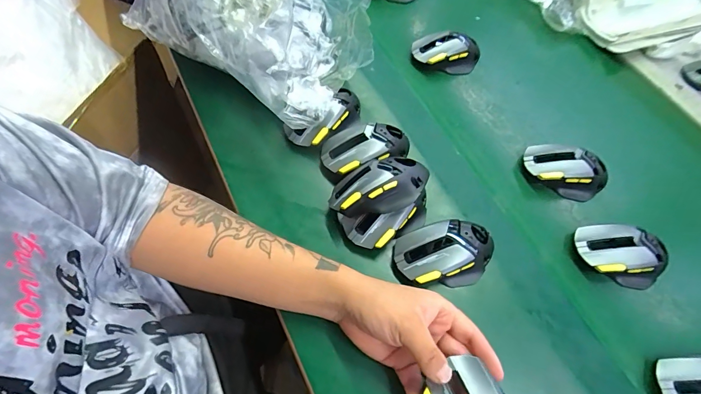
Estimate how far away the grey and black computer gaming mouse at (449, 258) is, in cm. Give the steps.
Endpoints: (392, 253), (493, 253)
Physical span ≈ 11.5 cm
Apparent span = 493 − 392 = 101 px
Focal length ≈ 360 px
Depth = focal length × physical span ÷ apparent span = 360 × 11.5 ÷ 101 = 41.0 cm
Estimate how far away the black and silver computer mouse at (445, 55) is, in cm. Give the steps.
Endpoints: (411, 46), (479, 57)
Physical span ≈ 11.1 cm
Apparent span = √((479 − 411)² + (57 − 46)²) = 69 px
Depth = focal length × physical span ÷ apparent span = 360 × 11.1 ÷ 69 = 57.9 cm
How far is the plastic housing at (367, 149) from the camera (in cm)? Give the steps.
Endpoints: (320, 163), (403, 132)
Physical span ≈ 11.7 cm
Apparent span = √((403 − 320)² + (163 − 132)²) = 89 px
Depth = focal length × physical span ÷ apparent span = 360 × 11.7 ÷ 89 = 47.3 cm
